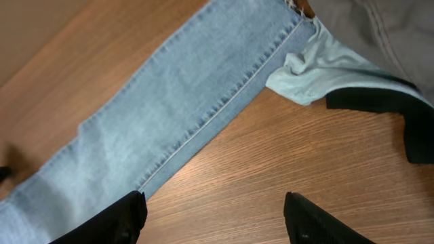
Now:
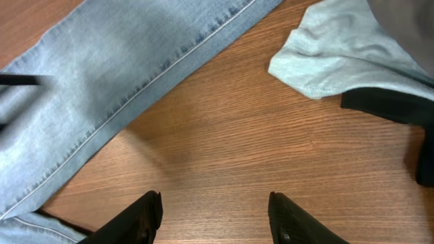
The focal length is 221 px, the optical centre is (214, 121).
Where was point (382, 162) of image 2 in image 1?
[374, 150]
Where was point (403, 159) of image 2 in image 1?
[391, 144]
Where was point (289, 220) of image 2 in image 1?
on the gripper
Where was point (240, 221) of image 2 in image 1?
[263, 224]
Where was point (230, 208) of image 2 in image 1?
[252, 213]
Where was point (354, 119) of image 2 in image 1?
[342, 117]
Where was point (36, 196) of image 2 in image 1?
hidden
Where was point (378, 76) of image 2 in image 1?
[348, 78]
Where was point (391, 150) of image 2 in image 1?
[380, 138]
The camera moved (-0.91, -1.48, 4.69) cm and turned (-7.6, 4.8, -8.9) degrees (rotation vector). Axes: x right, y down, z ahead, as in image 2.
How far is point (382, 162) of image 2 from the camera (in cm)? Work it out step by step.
Match in image 1: (374, 150)
Lens distortion: small
With the camera's turn undone = (374, 150) rotated by (7.6, -4.8, 8.9) degrees = (342, 141)
Shift in x = 342 − 382 = -40 px
Pixels from centre = 342 − 214 = 128 px
Depth = (focal length × move right − pixels from centre × move ahead) / shift = (221 × (-0.91) − 128 × 4.69) / (-40) = (-201.11 − 600.32) / (-40) = -801.43 / (-40) = 20.0 cm
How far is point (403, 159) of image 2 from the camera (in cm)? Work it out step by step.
Match in image 1: (391, 144)
Lens distortion: small
With the camera's turn undone = (391, 144) rotated by (7.6, -4.8, 8.9) degrees = (358, 138)
Shift in x = 358 − 403 = -45 px
Pixels from centre = 358 − 214 = 144 px
Depth = (focal length × move right − pixels from centre × move ahead) / shift = (221 × (-0.91) − 144 × 4.69) / (-45) = (-201.11 − 675.36) / (-45) = -876.47 / (-45) = 19.5 cm
